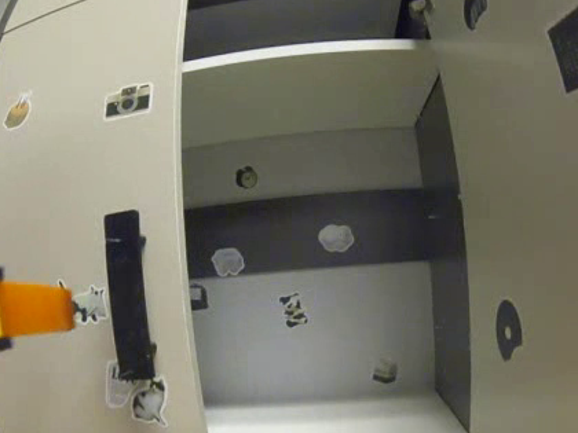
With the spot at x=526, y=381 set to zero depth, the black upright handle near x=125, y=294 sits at 100 mm.
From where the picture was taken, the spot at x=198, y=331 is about 633 mm away.
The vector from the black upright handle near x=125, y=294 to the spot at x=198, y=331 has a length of 351 mm.
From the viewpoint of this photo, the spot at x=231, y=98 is 530 mm away.
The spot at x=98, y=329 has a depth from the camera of 338 mm.
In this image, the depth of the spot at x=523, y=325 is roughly 221 mm.
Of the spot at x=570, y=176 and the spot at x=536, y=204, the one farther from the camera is the spot at x=536, y=204.
